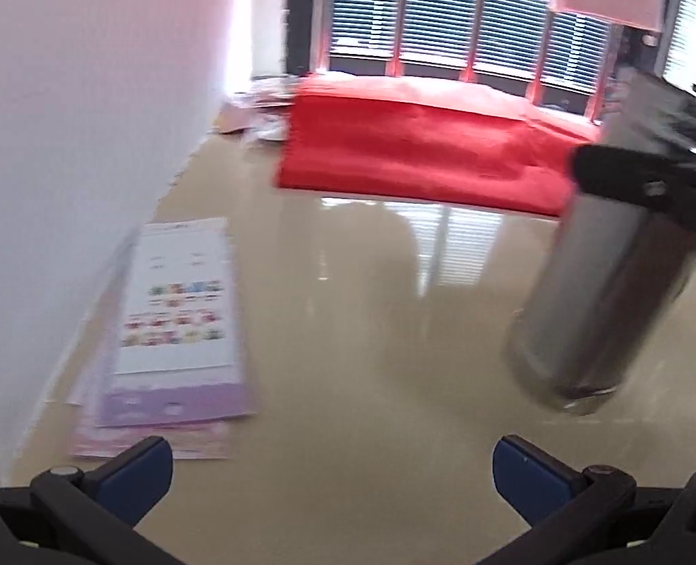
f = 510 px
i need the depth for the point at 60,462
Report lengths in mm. Roughly 233 mm.
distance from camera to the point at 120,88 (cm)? Close to 35 cm.
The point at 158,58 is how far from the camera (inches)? 17 in, roughly.
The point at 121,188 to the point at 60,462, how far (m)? Straight line: 0.23 m.
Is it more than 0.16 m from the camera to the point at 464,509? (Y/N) Y
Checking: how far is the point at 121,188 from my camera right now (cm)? Roughly 38 cm from the viewpoint.
